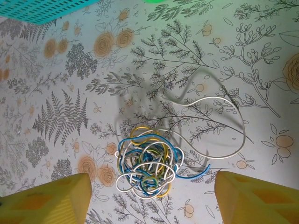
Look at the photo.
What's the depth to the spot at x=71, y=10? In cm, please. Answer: about 32.8 cm
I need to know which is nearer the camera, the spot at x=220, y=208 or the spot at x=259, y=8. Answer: the spot at x=220, y=208
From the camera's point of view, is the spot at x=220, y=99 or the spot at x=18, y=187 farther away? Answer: the spot at x=18, y=187
